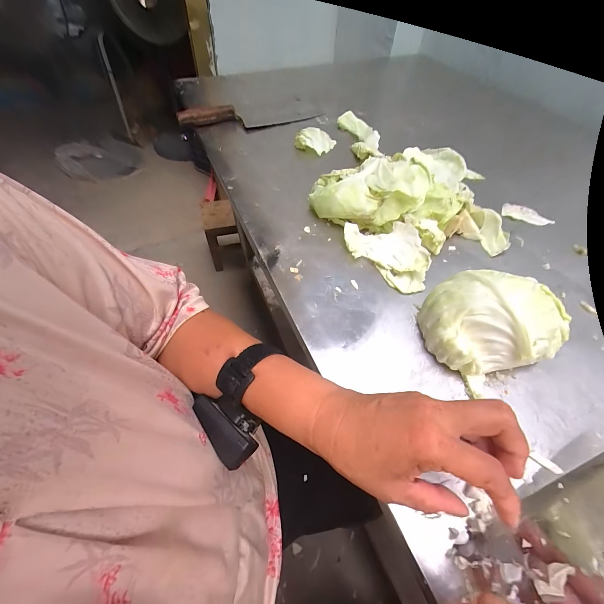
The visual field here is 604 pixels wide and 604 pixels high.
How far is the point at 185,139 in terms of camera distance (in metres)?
2.048

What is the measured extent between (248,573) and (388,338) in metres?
0.277

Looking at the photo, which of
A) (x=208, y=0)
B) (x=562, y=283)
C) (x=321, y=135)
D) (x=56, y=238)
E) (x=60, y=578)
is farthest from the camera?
(x=208, y=0)

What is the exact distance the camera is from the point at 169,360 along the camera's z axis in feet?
0.892

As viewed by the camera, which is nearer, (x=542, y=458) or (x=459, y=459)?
(x=459, y=459)

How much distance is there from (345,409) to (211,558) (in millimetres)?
176

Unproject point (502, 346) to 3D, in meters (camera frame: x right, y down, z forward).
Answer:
(0.182, 0.040, 0.247)

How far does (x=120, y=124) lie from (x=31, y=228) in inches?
106.05

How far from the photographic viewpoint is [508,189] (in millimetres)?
536

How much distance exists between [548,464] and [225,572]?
293 mm

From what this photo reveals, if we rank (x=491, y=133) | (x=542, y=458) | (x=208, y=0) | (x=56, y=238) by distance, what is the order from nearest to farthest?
(x=56, y=238)
(x=542, y=458)
(x=491, y=133)
(x=208, y=0)

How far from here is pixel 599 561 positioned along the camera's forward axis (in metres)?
0.149

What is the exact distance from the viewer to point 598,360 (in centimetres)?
29.5

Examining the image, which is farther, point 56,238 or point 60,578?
point 56,238

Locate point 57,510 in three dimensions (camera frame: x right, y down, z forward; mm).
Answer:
(-125, 106, 140)

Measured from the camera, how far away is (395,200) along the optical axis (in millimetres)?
364

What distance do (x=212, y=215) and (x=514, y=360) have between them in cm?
121.4

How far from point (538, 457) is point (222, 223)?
1206 mm

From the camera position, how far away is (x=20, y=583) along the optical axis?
0.406 ft

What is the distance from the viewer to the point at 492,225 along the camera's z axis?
408mm

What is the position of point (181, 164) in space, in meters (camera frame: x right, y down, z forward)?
(-0.828, -0.948, 1.880)

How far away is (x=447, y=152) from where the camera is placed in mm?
533

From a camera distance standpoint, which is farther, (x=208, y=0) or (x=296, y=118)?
(x=208, y=0)
